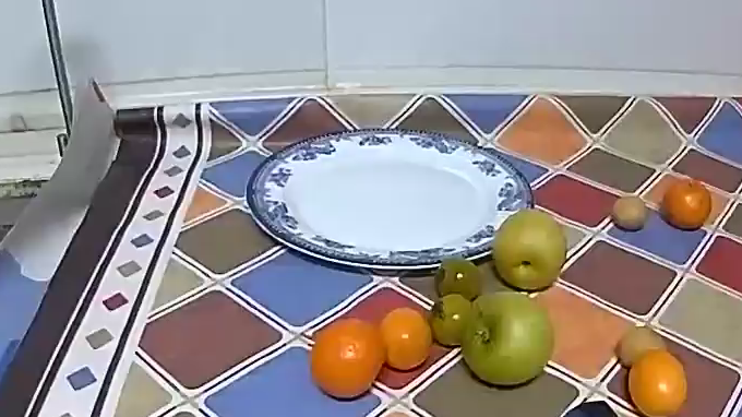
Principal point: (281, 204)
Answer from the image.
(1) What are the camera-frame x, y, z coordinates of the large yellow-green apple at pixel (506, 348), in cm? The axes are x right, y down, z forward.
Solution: (11.5, 6.7, 31.9)
